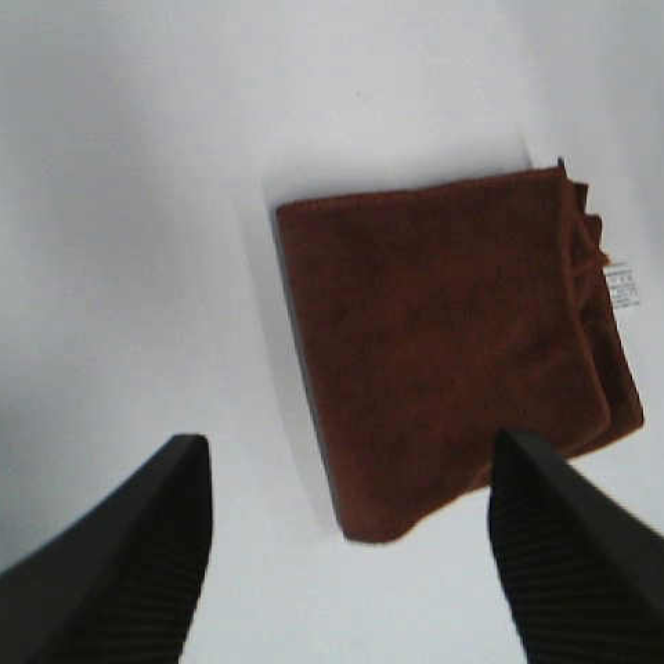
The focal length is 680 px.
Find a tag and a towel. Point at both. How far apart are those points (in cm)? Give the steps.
Tag: pixel (620, 280), depth: about 36.5 cm
Towel: pixel (451, 307), depth: about 31.0 cm
Gap across the image: about 9.9 cm
Depth gap = 36.5 - 31.0 = 5.5 cm
Total distance = sqrt(gap across the image^2 + depth gap^2) = sqrt(9.9^2 + 5.5^2) = 11.3 cm
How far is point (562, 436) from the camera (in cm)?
33.5
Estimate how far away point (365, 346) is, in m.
0.289
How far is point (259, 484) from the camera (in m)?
0.290
